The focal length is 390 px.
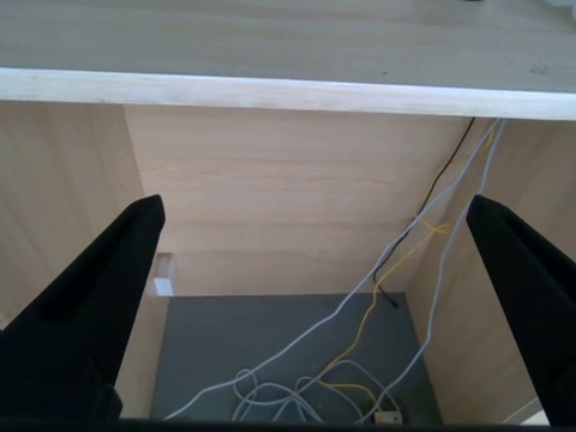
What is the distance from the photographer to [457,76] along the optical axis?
257 mm

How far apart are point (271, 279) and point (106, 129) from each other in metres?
0.669

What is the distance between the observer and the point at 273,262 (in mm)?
1098

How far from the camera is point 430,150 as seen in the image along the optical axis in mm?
864

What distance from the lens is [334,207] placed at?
0.962 m

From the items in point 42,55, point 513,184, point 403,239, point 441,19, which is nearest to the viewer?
point 42,55

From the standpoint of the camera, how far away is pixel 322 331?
1.151 m

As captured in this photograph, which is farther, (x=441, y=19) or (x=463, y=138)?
(x=463, y=138)

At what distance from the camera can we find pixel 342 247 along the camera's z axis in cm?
108.2

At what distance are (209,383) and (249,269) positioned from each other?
323mm

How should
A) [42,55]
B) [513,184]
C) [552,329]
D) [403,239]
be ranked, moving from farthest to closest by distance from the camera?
[403,239] → [513,184] → [42,55] → [552,329]

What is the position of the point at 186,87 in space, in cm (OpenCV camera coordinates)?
(-6.1, -7.7, 23.4)

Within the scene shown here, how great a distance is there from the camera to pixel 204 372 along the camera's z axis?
41.42 inches

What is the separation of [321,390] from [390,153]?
65.6cm

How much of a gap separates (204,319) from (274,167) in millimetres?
552

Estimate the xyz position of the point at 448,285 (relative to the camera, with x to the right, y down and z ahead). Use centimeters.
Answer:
(41.2, 17.9, 99.5)

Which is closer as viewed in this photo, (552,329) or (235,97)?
(552,329)

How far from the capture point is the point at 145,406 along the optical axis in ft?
3.120

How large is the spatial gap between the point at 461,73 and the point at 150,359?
3.231 ft

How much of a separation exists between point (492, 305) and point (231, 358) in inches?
26.97

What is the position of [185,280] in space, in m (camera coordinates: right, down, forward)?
(-0.297, 0.187, 1.119)

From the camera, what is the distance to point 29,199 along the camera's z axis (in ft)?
1.373

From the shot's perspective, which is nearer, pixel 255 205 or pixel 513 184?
pixel 513 184
